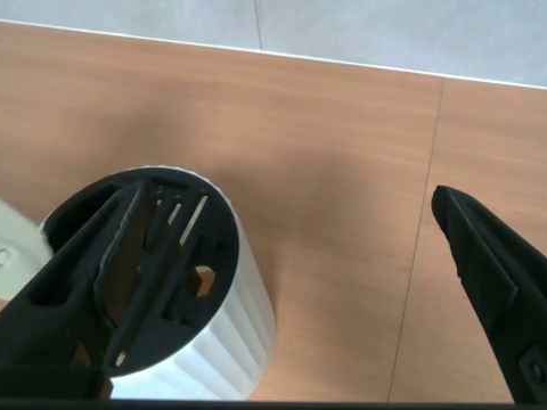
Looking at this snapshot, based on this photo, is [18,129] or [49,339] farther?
[18,129]

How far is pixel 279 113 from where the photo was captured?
2.051 ft

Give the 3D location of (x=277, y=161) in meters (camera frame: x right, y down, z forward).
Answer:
(0.006, -0.066, 0.562)

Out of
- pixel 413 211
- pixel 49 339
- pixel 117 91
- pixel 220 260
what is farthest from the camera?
pixel 117 91

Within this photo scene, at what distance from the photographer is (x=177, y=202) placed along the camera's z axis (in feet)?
0.879

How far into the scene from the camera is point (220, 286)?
22.8 cm

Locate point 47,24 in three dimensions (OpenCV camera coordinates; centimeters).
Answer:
(-52.2, -41.7, 84.6)

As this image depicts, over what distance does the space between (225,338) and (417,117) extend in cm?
48.2

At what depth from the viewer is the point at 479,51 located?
58.7 centimetres

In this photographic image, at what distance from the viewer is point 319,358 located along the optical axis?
39.7 centimetres

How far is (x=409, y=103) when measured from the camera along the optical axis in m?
0.603

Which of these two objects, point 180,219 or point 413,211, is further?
point 413,211

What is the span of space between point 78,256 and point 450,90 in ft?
2.142

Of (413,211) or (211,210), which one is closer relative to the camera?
(211,210)

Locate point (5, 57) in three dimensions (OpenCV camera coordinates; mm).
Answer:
(-598, -329, 814)

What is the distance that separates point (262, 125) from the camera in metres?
0.612

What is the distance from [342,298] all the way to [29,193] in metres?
0.494

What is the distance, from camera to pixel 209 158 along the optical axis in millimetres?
579

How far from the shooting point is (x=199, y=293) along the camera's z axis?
0.237 metres

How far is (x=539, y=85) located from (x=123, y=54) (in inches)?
30.29

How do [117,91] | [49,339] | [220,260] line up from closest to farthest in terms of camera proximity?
[49,339]
[220,260]
[117,91]

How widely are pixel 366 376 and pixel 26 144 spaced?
2.127 ft

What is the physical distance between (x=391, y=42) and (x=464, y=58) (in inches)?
4.63
